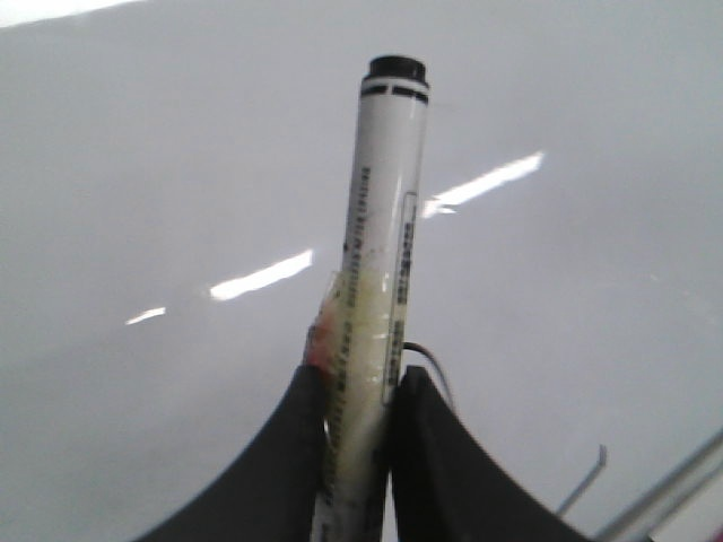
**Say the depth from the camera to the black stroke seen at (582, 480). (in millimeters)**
313 mm

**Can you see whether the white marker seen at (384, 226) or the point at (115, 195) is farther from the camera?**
the point at (115, 195)

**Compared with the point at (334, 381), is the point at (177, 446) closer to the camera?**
nope

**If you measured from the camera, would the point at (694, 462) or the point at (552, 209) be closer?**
the point at (552, 209)

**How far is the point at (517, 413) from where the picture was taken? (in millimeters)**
294 mm

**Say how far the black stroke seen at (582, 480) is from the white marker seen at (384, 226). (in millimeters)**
276 mm

